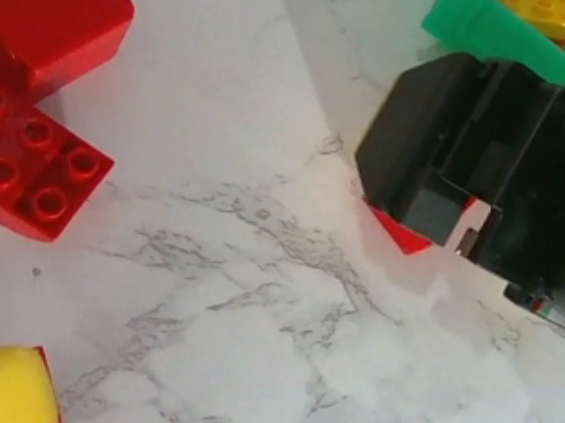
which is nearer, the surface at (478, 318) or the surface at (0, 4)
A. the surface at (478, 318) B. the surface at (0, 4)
B

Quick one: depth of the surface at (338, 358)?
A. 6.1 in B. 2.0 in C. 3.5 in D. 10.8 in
D

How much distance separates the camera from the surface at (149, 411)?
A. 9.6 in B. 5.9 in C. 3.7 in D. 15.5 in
A

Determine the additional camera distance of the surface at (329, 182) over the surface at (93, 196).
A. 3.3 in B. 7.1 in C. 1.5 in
C

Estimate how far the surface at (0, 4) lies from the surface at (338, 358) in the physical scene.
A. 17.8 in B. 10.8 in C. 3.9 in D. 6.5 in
D

